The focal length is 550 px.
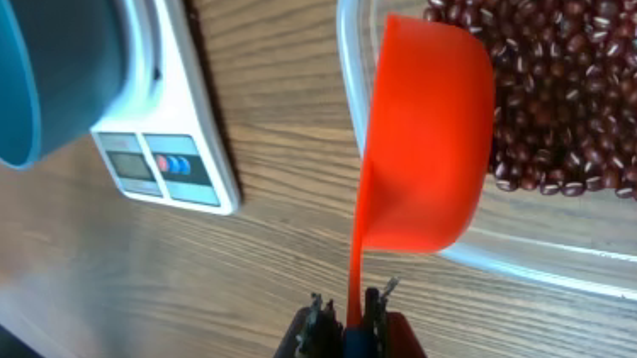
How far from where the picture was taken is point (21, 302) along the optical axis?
933 mm

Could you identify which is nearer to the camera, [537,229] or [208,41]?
[537,229]

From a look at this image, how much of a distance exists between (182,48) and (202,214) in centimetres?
14.2

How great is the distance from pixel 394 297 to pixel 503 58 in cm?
17.5

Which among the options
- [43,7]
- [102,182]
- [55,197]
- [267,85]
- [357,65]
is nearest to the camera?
[357,65]

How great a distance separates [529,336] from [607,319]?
0.140 ft

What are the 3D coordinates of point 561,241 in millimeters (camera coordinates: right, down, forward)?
(107, 28, 235)

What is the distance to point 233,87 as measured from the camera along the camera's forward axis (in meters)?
0.35

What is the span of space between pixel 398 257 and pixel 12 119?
28.6 centimetres

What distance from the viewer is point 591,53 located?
0.17 m

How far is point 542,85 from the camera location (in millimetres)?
184

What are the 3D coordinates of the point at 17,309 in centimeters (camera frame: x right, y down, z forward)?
(-48.4, 21.0, 95.6)

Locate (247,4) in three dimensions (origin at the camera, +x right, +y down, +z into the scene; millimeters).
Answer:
(-40, -100, 314)

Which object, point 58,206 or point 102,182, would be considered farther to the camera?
point 58,206

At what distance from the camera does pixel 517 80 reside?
0.616 ft

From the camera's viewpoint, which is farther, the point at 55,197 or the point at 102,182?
the point at 55,197

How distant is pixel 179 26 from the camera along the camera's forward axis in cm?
33.9

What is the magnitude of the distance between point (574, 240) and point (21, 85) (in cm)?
38.3

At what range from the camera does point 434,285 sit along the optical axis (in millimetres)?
295

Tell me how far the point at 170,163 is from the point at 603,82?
0.30 metres

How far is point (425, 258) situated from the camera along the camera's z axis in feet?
0.96

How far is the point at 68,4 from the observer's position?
30.0 cm

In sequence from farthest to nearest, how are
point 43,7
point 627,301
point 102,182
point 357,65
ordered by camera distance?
point 102,182 → point 43,7 → point 627,301 → point 357,65
